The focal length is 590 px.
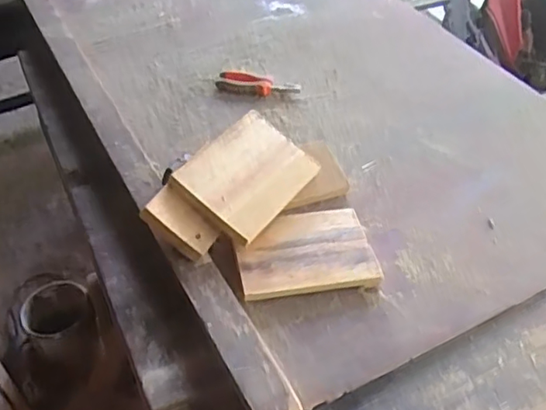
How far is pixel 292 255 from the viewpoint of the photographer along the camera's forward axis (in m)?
0.83

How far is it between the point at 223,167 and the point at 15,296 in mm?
1409

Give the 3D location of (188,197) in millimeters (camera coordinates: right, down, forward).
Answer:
(-121, -11, 846)

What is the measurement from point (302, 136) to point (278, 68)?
0.793 feet

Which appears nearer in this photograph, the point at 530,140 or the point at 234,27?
the point at 530,140

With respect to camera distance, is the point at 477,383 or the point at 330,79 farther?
the point at 330,79

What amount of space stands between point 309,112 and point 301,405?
0.61 meters

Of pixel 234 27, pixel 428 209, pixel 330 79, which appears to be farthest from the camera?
pixel 234 27

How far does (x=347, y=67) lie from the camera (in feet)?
4.14

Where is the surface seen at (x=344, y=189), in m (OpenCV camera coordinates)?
(0.116, -0.026, 0.943)

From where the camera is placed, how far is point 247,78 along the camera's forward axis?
1161 mm

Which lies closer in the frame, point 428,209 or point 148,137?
point 428,209

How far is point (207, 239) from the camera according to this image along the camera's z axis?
817 millimetres

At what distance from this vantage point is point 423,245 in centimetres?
89.5

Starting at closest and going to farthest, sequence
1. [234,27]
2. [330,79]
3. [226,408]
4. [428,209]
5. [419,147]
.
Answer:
[226,408], [428,209], [419,147], [330,79], [234,27]

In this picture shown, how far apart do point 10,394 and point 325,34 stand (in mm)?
1304

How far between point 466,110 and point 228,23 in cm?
56.1

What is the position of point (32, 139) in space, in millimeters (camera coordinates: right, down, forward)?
(-1016, -277, 2546)

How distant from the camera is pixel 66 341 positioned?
1.66 metres

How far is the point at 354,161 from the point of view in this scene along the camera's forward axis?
1.03 metres

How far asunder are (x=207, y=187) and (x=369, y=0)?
0.82 m

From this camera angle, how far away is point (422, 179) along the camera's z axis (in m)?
1.02

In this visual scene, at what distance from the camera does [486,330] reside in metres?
0.79
